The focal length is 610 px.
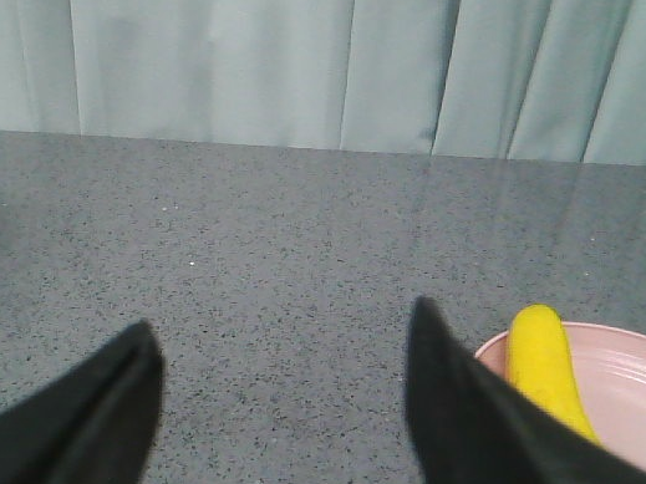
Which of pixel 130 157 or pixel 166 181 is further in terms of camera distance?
pixel 130 157

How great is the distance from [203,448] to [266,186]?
354mm

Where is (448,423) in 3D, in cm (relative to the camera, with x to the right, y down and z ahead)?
(2.0, 2.9, 9.8)

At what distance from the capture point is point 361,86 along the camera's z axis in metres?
0.717

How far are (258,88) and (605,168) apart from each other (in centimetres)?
43.6

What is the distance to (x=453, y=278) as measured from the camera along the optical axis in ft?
1.712

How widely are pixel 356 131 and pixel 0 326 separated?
0.465 meters

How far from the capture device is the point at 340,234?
57.2 centimetres

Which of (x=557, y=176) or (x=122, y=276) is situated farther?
(x=557, y=176)

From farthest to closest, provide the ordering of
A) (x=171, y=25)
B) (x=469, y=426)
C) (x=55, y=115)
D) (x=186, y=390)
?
1. (x=55, y=115)
2. (x=171, y=25)
3. (x=186, y=390)
4. (x=469, y=426)

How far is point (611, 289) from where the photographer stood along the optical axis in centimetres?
52.9

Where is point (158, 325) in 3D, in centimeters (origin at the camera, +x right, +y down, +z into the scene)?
(-11.8, 6.0, 43.6)

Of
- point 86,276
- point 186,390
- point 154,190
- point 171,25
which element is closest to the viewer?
point 186,390

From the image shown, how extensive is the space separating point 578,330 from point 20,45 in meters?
0.639

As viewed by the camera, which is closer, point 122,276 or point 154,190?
point 122,276

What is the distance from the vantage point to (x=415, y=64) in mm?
706

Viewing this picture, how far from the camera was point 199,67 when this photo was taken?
2.299 feet

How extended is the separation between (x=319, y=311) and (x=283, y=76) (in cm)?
35.2

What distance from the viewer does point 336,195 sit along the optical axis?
0.644 meters

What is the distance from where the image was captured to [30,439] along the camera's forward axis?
0.241 feet

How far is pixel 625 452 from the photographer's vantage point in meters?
0.364

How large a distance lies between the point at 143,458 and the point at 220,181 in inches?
22.33

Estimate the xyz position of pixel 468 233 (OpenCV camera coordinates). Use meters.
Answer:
(0.140, -0.009, 0.594)
